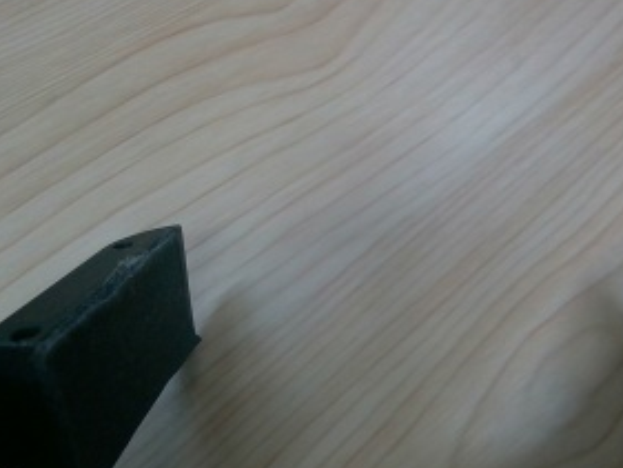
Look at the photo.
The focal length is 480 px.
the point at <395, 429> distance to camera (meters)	0.093
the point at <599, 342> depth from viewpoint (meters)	0.093
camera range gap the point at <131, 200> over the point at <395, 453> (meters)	0.032
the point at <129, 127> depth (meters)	0.132
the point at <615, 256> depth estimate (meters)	0.099
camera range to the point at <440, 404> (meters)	0.093
